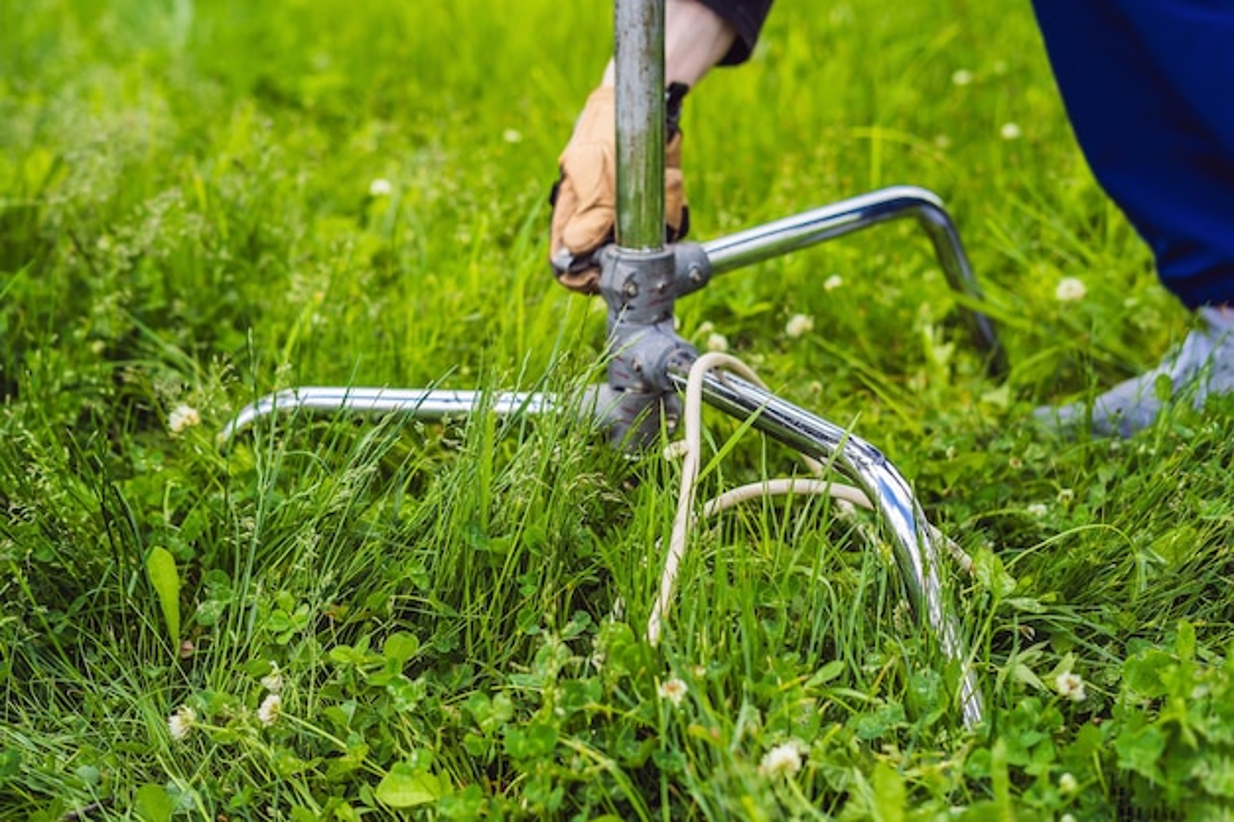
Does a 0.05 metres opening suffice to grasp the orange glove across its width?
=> Nope
